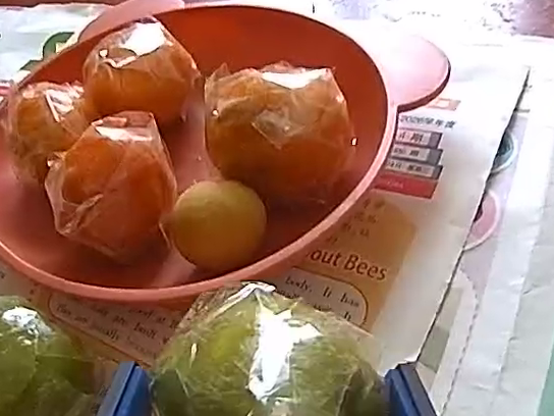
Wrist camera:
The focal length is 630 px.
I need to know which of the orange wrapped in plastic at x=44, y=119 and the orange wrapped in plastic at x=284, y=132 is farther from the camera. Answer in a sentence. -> The orange wrapped in plastic at x=44, y=119 sits farther back.
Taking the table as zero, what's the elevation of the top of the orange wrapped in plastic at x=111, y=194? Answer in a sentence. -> Its top is 4.1 cm up.
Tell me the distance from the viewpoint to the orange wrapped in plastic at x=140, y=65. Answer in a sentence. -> That's 20.7 cm.
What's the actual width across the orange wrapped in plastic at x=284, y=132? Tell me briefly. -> Around 4.1 cm, I'd say.
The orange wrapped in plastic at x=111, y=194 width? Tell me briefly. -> About 3.7 cm across.
